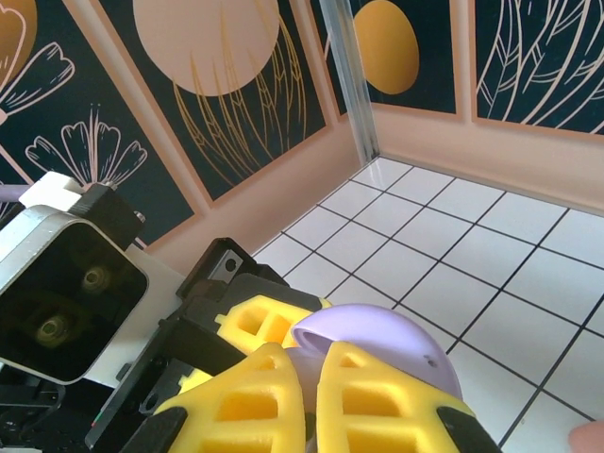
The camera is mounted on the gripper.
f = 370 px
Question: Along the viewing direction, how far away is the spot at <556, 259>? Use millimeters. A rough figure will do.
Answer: around 525 mm

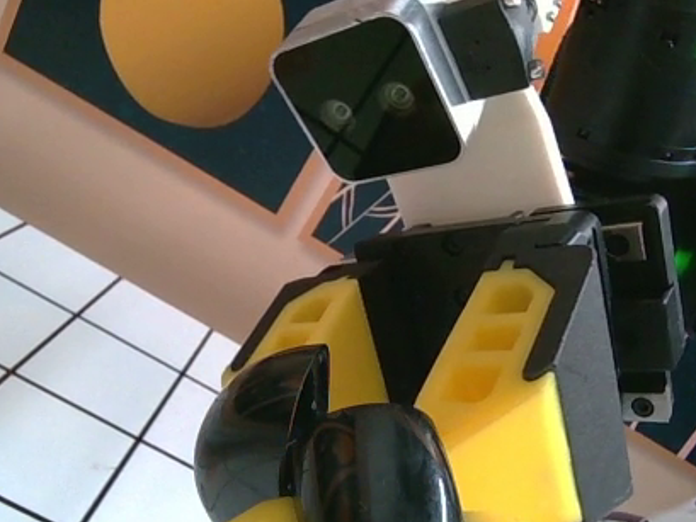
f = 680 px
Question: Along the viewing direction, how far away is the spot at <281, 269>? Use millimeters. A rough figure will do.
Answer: around 724 mm

